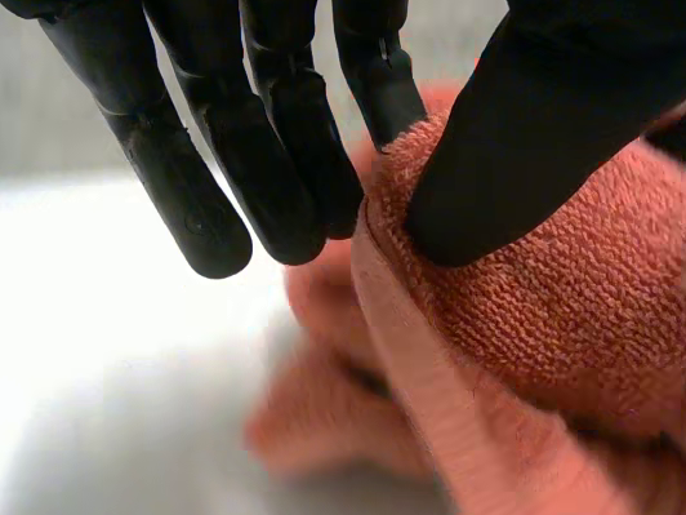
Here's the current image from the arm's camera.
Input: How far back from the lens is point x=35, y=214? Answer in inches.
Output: 19.2 in
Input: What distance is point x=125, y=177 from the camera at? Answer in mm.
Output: 592 mm
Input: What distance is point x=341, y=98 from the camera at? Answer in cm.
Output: 72.0 cm
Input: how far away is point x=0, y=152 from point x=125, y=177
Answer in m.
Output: 0.136 m
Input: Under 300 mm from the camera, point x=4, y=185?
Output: No
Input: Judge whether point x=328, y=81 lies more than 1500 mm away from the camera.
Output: No
